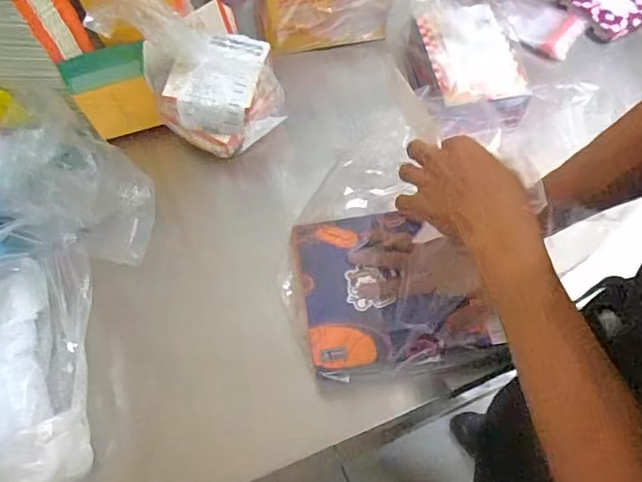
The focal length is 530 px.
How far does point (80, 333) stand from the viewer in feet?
1.700

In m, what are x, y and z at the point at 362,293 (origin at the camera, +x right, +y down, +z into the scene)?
(0.044, 0.057, 0.574)

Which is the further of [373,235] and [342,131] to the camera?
[342,131]

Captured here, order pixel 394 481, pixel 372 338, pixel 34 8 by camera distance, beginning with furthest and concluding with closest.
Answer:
pixel 394 481 → pixel 34 8 → pixel 372 338

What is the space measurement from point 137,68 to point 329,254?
33.8cm

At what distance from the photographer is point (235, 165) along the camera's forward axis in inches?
29.44

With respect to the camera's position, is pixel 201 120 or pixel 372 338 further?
pixel 201 120

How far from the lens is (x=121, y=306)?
2.241 ft

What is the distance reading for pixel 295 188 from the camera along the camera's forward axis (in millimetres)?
693

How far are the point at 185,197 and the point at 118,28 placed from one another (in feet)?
0.760

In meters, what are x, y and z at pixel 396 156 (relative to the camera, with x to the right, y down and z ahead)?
(0.091, -0.101, 0.640)

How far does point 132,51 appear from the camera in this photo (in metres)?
0.664

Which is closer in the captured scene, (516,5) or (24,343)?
(24,343)

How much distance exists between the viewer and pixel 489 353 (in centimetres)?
55.2

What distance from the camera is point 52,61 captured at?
0.662 metres

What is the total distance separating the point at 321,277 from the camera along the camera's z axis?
596 millimetres

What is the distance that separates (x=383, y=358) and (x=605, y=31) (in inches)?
24.08

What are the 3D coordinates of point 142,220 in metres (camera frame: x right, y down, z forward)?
(-0.215, -0.025, 0.644)

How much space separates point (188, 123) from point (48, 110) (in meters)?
0.170

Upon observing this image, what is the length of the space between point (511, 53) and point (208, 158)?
0.434 meters

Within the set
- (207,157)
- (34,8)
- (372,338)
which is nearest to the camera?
(372,338)

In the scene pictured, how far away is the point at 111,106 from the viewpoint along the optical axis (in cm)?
68.7

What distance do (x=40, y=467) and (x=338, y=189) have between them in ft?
1.411
